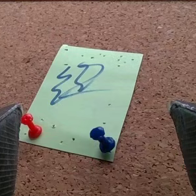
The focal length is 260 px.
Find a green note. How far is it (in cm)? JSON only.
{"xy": [84, 98], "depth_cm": 14.4}
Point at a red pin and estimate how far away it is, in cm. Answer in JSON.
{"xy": [31, 125], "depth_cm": 12.9}
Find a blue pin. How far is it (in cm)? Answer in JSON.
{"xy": [103, 139], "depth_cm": 11.7}
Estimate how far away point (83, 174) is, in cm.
11.6
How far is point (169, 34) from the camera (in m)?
0.166
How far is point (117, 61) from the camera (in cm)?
15.8
